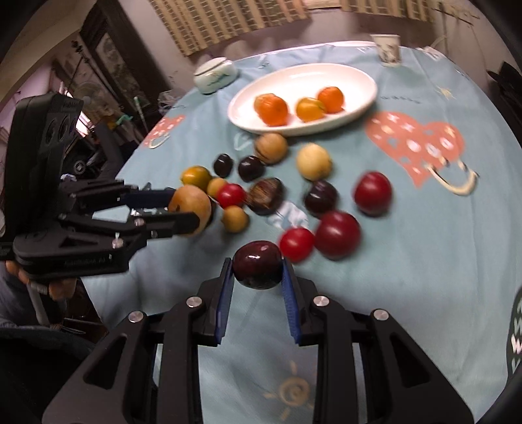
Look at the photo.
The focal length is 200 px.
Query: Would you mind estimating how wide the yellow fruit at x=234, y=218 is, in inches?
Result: 1.0
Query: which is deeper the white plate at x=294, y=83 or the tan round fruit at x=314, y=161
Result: white plate
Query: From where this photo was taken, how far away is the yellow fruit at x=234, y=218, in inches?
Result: 8.1
